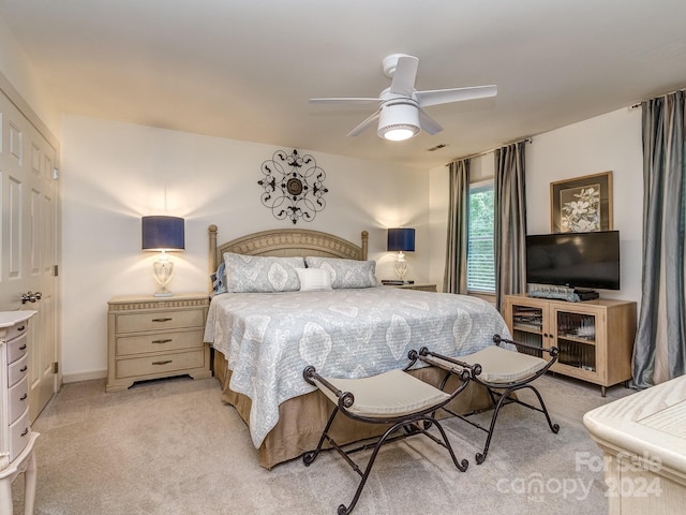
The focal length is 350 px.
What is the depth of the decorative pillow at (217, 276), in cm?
380.3
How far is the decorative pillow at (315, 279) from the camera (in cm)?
387.7
